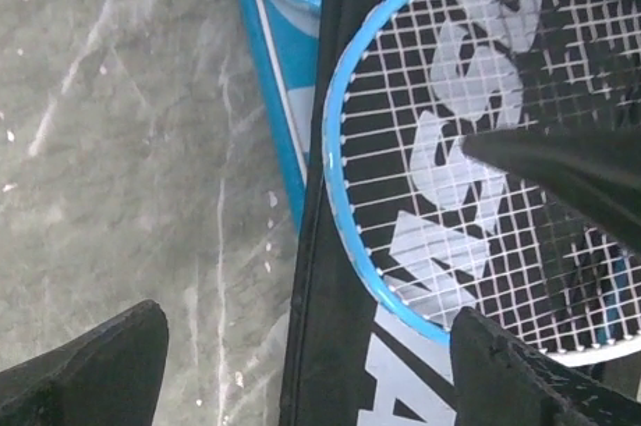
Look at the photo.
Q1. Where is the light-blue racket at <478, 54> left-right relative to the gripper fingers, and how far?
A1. My estimate is 2.8 in to the right.

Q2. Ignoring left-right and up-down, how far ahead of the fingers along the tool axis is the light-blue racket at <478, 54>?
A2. Something like 6.3 in.

